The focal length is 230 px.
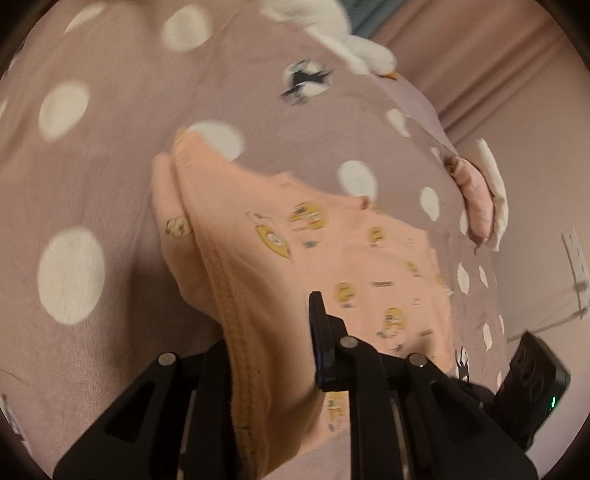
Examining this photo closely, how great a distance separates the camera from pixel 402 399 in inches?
2.36

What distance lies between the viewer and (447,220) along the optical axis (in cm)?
41.0

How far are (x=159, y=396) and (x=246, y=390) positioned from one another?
0.03m

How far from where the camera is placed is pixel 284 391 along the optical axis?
6.7 cm

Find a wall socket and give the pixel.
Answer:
(577, 259)

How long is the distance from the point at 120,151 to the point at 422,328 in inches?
14.43

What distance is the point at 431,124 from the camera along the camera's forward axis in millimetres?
676

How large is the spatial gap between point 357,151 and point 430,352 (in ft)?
0.94

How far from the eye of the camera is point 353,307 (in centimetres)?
19.4

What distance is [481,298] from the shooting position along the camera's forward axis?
407mm

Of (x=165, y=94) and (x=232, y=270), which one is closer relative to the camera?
(x=232, y=270)

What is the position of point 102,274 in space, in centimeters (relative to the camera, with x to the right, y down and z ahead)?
(-13.0, 2.1, 11.0)

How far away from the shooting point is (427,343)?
220mm

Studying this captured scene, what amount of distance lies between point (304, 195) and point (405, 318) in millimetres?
172

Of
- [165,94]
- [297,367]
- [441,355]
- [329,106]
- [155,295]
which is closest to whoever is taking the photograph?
[297,367]

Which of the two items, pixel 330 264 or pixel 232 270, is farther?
pixel 330 264

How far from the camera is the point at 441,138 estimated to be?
0.65 meters

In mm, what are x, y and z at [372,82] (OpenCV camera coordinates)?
(152, -316, 349)
